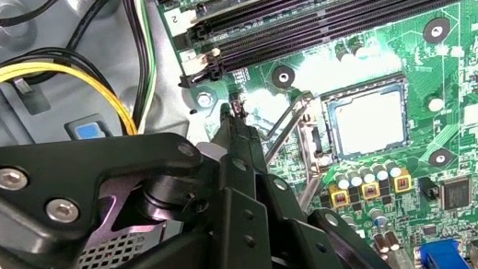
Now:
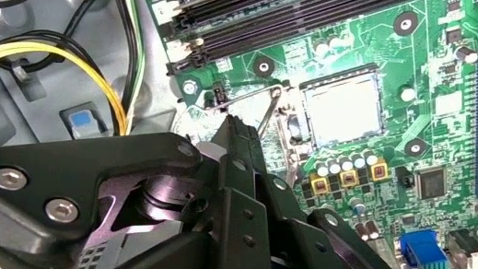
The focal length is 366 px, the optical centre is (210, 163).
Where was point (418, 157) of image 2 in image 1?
[443, 167]
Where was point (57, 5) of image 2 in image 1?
[61, 15]
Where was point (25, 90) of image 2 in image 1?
[27, 103]
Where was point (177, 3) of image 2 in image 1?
[193, 13]
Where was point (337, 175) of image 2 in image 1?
[358, 187]
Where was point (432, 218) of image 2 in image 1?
[454, 228]
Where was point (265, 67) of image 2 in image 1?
[285, 78]
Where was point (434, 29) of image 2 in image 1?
[466, 36]
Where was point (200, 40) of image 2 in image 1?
[216, 51]
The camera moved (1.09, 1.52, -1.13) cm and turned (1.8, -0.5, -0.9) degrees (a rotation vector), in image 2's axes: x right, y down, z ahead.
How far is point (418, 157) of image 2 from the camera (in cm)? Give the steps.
In image 1: (443, 167)
Lens distortion: small
With the camera's turn undone = (443, 167) rotated by (-1.8, 0.5, 0.9) degrees = (448, 182)
Disparity in x = 448 - 418 = 30 px
Pixels from centre = 448 - 210 = 238 px
Depth = (focal length * move right - pixels from centre * move ahead) / disparity = (366 * 1.09 - 238 * (-1.13)) / 30 = (398.94 - (-268.94)) / 30 = 667.88 / 30 = 22.3 cm
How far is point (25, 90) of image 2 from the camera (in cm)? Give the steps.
In image 1: (27, 103)
Lens distortion: small
With the camera's turn undone = (27, 103) rotated by (-1.8, 0.5, 0.9) degrees = (33, 112)
Disparity in y = 112 - 90 = 22 px
Pixels from centre = 112 - 163 = -51 px
Depth = (focal length * move down - pixels from centre * move ahead) / disparity = (366 * 1.52 - (-51) * (-1.13)) / 22 = (556.32 - 57.63) / 22 = 498.69 / 22 = 22.7 cm
